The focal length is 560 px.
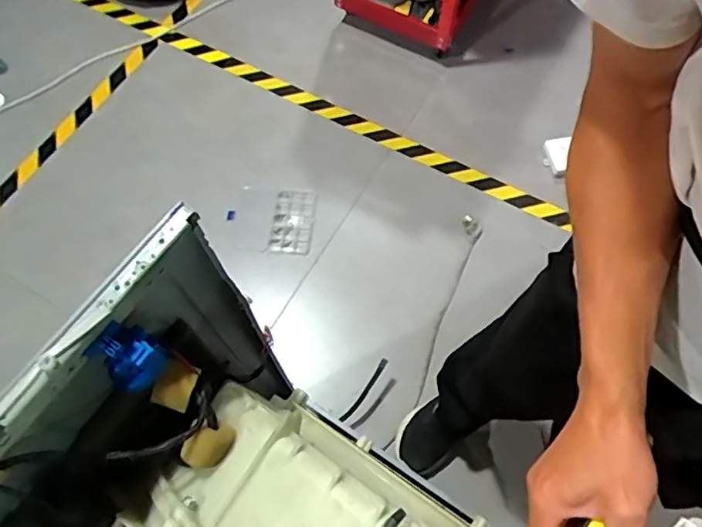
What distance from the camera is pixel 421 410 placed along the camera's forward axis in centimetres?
112.7

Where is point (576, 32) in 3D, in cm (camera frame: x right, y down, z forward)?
(59.7, -61.2, 148.0)

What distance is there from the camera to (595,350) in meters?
0.361

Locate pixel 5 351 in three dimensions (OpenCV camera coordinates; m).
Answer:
(-0.854, 0.218, 1.382)

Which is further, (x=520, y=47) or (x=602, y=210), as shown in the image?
(x=520, y=47)

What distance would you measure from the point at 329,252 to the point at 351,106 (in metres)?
0.461

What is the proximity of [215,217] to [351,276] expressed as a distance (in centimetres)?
36.0

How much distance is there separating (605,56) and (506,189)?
1081 millimetres

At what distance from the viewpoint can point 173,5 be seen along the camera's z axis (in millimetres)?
1650

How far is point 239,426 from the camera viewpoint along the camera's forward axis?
49.1 cm

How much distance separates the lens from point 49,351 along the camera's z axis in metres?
0.398

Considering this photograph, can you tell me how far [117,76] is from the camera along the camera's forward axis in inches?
61.81

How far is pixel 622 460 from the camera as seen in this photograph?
336 millimetres

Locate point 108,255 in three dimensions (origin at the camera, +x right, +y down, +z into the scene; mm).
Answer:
(-625, -21, 1442)

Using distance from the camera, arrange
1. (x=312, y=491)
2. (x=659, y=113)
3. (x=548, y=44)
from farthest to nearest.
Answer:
(x=548, y=44)
(x=312, y=491)
(x=659, y=113)

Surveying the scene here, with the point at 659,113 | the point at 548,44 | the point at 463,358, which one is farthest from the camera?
the point at 548,44

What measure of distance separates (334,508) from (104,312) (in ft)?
0.734

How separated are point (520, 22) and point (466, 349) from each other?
104.5 centimetres

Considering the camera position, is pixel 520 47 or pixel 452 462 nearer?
pixel 452 462

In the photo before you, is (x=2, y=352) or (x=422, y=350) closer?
(x=422, y=350)

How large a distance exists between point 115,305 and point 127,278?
2.2 cm

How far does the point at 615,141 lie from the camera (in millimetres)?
355

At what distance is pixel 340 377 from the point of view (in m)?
1.195
